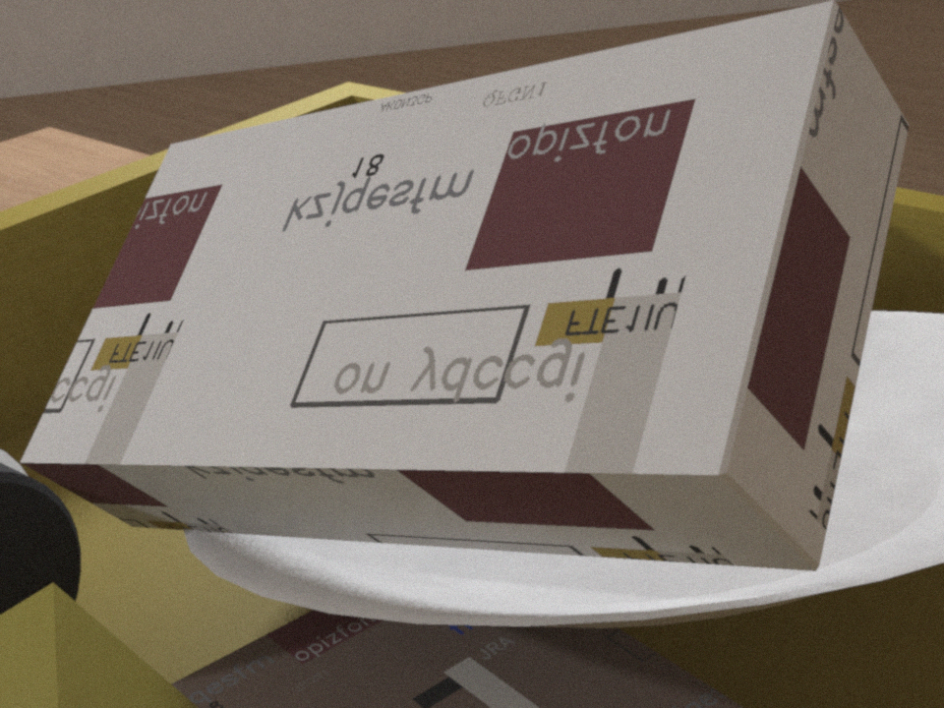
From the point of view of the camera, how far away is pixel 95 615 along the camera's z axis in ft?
1.248

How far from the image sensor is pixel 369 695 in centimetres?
30.2

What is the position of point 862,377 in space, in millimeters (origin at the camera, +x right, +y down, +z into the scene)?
(113, 7, 399)

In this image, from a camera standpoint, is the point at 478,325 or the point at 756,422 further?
the point at 478,325

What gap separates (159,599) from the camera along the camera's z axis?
386 mm

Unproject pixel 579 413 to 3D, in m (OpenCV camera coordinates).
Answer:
(0.017, 0.010, 0.221)

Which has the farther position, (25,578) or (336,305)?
(25,578)

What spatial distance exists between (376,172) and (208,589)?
154 mm

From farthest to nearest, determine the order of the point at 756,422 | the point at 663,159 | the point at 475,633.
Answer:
the point at 475,633 > the point at 663,159 > the point at 756,422

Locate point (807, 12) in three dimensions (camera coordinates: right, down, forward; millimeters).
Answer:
(58, -59, 238)

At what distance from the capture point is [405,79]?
3.249m

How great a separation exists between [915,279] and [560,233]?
0.240 metres

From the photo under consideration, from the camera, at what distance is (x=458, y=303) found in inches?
9.94

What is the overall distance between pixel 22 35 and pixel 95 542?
3.004 metres

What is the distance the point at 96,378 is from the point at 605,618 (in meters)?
0.139

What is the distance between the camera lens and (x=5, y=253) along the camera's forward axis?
44.7 cm

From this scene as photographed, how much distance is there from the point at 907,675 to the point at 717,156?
0.581 ft

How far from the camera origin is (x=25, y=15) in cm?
314.3

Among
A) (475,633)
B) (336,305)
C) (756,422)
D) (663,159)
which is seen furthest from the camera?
(475,633)

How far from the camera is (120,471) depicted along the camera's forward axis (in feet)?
0.966

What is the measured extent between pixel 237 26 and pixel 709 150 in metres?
3.221

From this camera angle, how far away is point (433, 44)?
3.485 m
